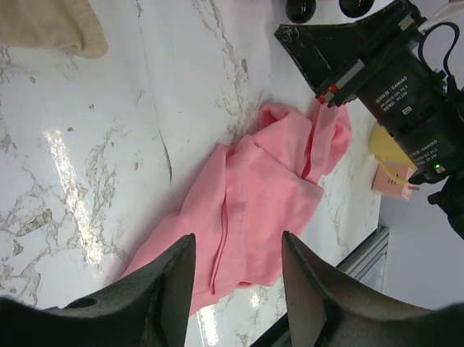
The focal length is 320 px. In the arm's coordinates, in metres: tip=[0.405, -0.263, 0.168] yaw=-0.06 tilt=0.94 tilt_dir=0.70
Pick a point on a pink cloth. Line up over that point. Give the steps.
Pink cloth: pixel (255, 189)
Spot straight below the gripper: (99, 183)
Gap right in the image ≈ 0.153 m
Gap up in the image ≈ -0.030 m
Image right, in the arm's axes = (cos(yaw), sin(yaw)) = (cos(-0.06), sin(-0.06)) = (0.998, -0.060)
Image up, in the arm's axes = (-sin(yaw), cos(yaw)) = (0.060, 0.998)
Move = gap right × image right + gap up × image up = 0.153 × (0.998, -0.060) + (-0.030) × (0.060, 0.998) = (0.151, -0.039) m
Goal = tip + move = (0.405, -0.263) + (0.151, -0.039) = (0.556, -0.302) m
Distance to move = √(0.151² + (-0.039)²) = 0.156 m
Lined up before the move (within 0.02 m)? 0.156 ≥ 0.02, so no
